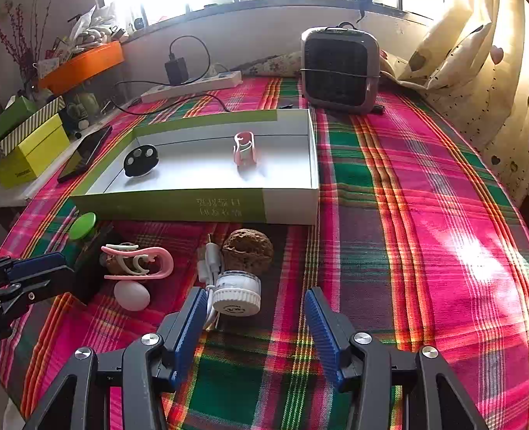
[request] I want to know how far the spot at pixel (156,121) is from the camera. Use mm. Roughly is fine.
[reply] 385 mm.
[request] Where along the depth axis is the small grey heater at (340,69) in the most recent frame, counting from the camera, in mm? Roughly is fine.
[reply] 280 mm.
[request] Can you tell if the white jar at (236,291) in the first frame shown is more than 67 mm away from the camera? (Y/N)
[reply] Y.
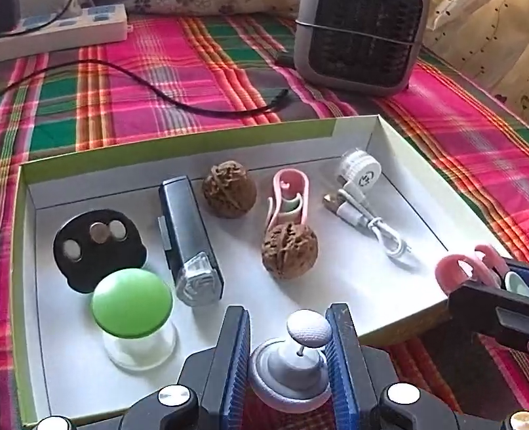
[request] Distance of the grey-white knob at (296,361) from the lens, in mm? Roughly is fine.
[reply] 104 mm.
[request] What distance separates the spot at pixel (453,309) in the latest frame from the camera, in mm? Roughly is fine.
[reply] 136 mm.
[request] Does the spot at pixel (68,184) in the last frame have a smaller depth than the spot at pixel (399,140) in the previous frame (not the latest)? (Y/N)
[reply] Y.
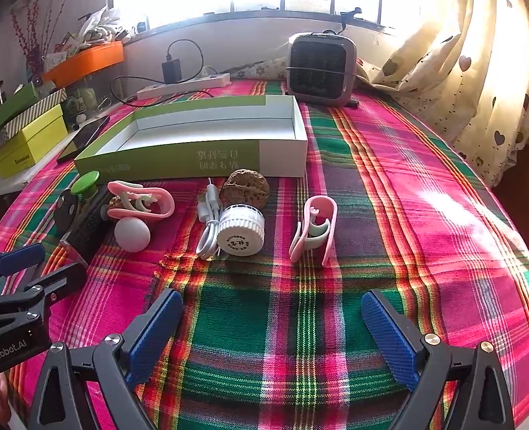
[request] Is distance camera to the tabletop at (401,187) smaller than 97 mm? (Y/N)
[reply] N.
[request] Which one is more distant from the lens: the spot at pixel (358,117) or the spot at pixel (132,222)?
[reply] The spot at pixel (358,117).
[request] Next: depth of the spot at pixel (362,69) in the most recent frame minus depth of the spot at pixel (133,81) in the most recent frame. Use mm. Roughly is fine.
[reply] -122 mm.
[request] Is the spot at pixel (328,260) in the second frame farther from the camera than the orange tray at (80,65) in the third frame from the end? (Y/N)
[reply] N.
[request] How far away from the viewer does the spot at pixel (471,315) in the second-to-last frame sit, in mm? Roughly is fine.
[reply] 130 mm.
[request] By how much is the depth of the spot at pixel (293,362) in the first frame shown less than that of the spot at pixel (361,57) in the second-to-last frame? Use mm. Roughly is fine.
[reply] 232 mm.
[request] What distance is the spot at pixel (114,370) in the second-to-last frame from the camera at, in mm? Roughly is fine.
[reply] 159 mm.
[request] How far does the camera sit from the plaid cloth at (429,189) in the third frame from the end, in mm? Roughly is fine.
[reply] 198 mm.
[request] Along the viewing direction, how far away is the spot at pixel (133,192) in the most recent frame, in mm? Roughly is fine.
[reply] 131 mm.
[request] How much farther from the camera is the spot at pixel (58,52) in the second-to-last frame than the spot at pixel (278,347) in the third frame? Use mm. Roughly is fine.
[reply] 283 mm.
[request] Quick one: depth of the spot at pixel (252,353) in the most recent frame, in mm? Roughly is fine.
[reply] 92 mm.
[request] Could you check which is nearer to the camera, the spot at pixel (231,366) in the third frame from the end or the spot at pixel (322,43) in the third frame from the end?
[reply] The spot at pixel (231,366) in the third frame from the end.
